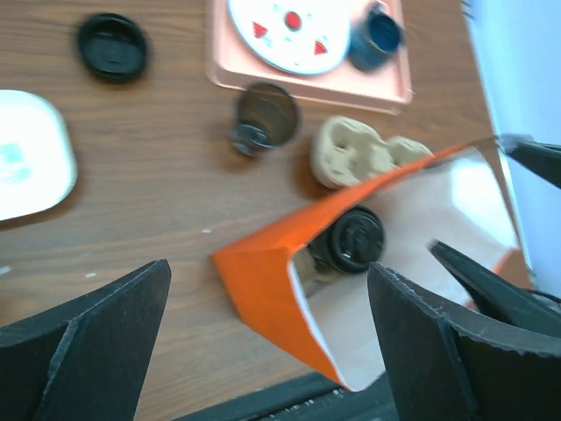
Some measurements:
Compared with the point at [447, 332], is the point at [419, 189] closer to the camera? Return a boolean.

false

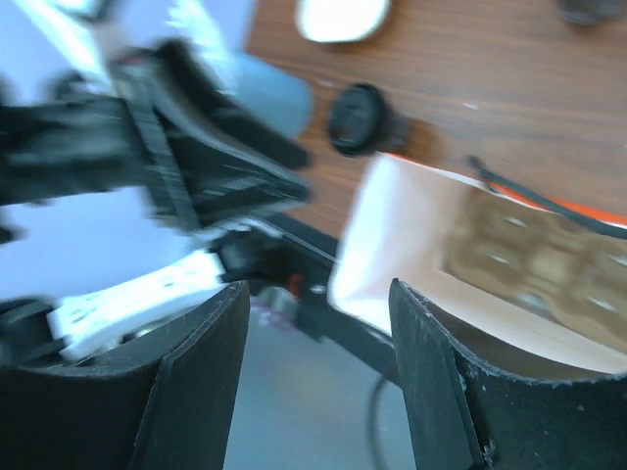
Compared with the point at [15, 132], is the point at [525, 160] closer to the camera? Return a boolean.

false

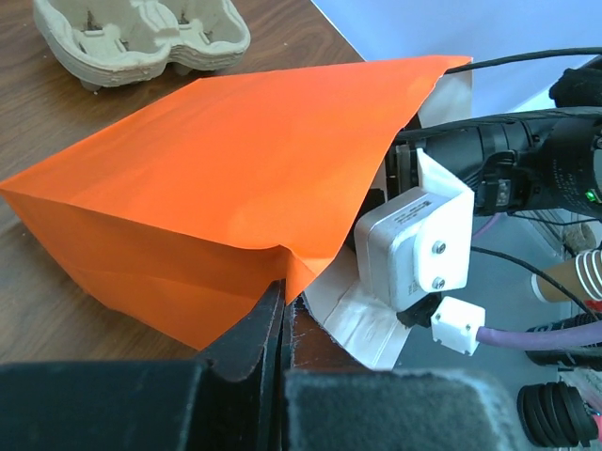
Compared with the point at [227, 367], is the point at [44, 55] closer to the camera? Return a boolean.

false

